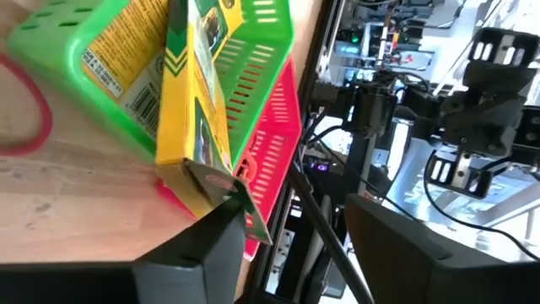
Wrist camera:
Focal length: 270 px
Prompt: In the left-right direction, how far is the green basket at (254, 54) from the fingers?
Response: 1.0 inches left

Prompt: Going 2.8 inches along the direction the fingers point: short of the barcode at (145, 105) still? Yes or no?
Response: no

Prompt: In camera terms, does the TCP go up or down to point at the barcode at (145, 105)?
Response: up

